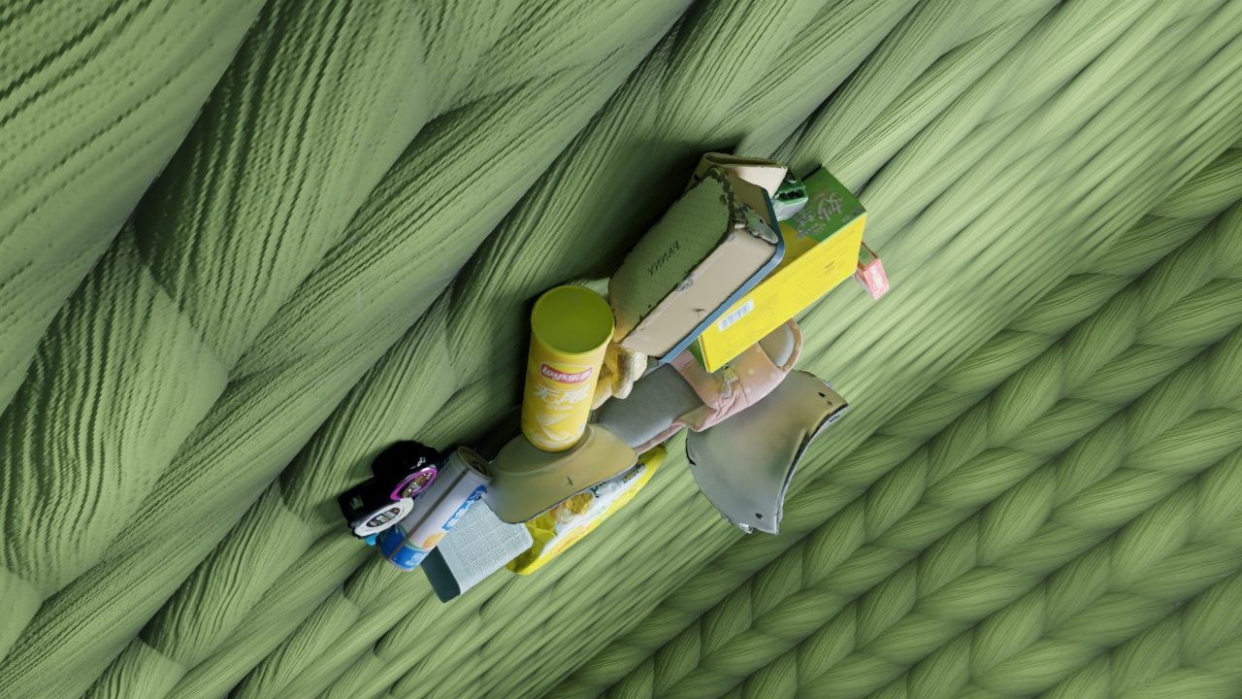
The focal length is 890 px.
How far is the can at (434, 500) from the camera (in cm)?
93.0
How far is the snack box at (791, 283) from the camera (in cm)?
94.8
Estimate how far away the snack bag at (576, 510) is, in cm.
120.9
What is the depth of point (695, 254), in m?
0.728
